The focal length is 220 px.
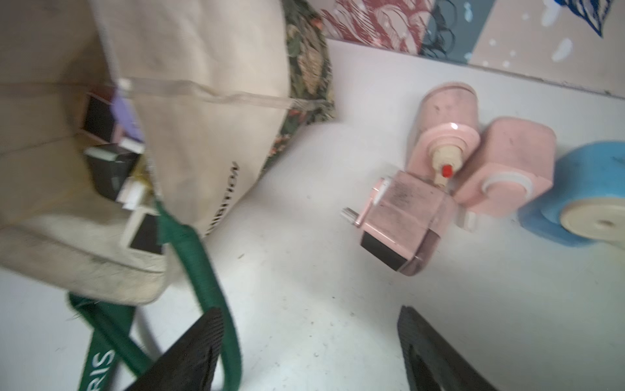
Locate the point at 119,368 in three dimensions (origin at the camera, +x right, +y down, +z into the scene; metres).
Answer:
(-0.192, 0.164, 0.220)

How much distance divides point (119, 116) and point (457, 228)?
40.1cm

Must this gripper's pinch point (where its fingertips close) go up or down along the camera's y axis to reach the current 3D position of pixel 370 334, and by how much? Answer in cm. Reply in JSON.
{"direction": "down", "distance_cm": 7.7}

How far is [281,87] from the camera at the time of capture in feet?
0.729

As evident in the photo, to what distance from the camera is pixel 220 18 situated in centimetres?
17.5

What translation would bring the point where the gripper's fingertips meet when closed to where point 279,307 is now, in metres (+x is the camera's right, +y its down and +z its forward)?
(-0.033, 0.062, 0.137)

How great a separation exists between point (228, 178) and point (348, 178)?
0.152 m

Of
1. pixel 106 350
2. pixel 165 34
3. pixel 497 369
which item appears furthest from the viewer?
pixel 106 350

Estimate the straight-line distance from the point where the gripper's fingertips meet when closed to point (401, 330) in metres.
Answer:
0.038

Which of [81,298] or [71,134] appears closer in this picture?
[81,298]

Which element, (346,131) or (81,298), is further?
(346,131)

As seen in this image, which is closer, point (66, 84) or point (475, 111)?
point (475, 111)

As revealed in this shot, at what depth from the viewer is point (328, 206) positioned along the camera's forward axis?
0.279 meters

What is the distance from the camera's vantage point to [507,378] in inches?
7.38

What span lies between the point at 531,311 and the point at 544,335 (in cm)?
1.8

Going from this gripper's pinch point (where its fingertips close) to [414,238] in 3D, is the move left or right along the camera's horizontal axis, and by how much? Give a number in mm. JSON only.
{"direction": "right", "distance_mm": 93}

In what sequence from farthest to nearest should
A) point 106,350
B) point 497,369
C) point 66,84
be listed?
1. point 66,84
2. point 106,350
3. point 497,369

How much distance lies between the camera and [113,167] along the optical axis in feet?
0.778

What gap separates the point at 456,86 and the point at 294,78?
0.168 metres

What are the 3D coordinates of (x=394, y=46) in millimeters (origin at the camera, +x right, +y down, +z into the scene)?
(169, -274, 439)

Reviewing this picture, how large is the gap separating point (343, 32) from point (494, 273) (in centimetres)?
48.1

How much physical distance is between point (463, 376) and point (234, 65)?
224 millimetres

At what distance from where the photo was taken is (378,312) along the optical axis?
22.0 centimetres

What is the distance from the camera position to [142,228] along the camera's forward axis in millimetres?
200

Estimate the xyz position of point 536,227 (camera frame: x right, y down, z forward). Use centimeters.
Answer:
(23.5, 3.4, 22.7)

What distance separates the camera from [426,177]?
0.267m

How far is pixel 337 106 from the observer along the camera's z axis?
35.7 centimetres
